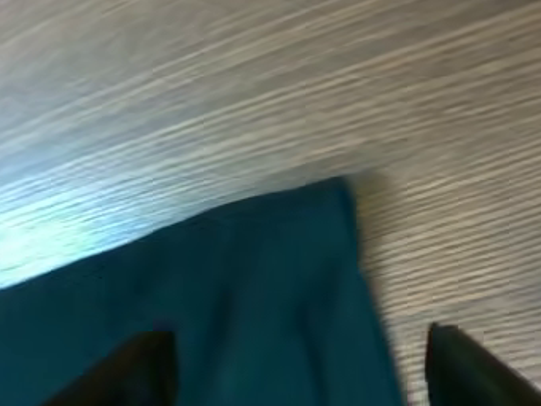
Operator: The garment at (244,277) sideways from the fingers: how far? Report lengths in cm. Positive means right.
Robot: -2.1
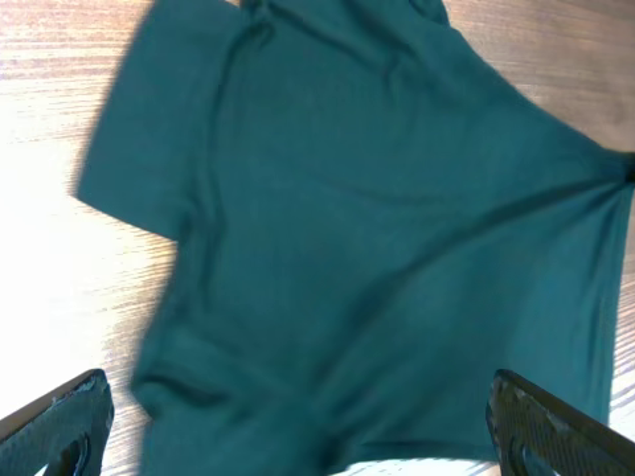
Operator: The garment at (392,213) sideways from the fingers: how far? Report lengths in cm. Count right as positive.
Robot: 8.2
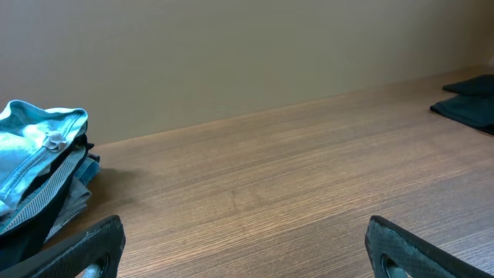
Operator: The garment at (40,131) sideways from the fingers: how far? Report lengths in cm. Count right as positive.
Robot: -26.3
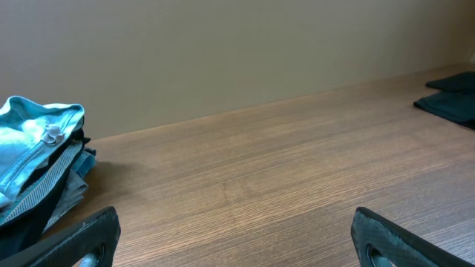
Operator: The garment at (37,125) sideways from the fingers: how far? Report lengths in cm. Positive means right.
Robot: -26.5
